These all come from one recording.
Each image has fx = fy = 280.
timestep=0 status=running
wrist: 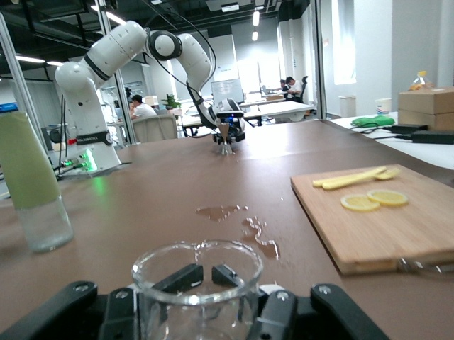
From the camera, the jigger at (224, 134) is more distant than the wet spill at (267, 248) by 64.3 cm.
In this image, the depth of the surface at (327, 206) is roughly 44.7 cm.
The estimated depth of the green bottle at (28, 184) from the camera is 44.2 cm.
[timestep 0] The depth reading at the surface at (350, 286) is 29.1 cm.
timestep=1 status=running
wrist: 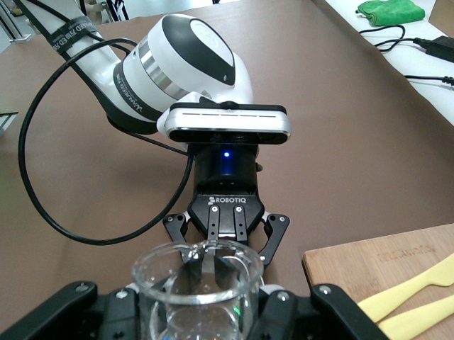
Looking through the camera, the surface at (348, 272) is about 31.8 cm away.
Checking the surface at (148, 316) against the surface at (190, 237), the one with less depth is the surface at (148, 316).
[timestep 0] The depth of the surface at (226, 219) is 49.5 cm.
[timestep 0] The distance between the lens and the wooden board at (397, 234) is 34.2 cm.
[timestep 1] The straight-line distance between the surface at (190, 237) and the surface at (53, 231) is 23.5 cm.
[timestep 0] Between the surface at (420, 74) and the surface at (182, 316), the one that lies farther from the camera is the surface at (420, 74).
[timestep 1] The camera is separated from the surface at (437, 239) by 33.3 cm.
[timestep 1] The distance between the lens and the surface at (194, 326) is 9.8 cm.
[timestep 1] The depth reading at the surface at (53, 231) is 42.9 cm.
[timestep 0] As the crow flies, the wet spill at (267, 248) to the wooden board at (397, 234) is 16.6 cm.
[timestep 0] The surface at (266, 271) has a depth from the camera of 33.7 cm.
